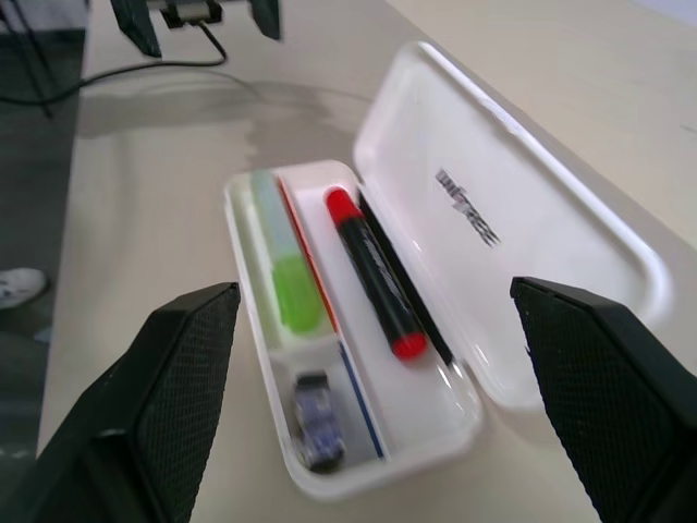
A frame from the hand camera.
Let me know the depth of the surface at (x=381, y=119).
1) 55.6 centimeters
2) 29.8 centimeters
2
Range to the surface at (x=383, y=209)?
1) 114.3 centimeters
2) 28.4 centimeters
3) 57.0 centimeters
2
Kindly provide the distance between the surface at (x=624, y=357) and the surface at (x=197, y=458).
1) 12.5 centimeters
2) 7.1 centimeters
2
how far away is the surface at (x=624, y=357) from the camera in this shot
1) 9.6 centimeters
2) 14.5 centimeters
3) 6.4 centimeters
3
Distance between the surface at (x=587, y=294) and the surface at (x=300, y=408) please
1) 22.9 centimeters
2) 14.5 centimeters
2
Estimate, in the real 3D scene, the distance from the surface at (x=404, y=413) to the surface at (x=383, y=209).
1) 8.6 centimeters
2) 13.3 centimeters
2
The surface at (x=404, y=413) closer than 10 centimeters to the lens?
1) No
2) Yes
1
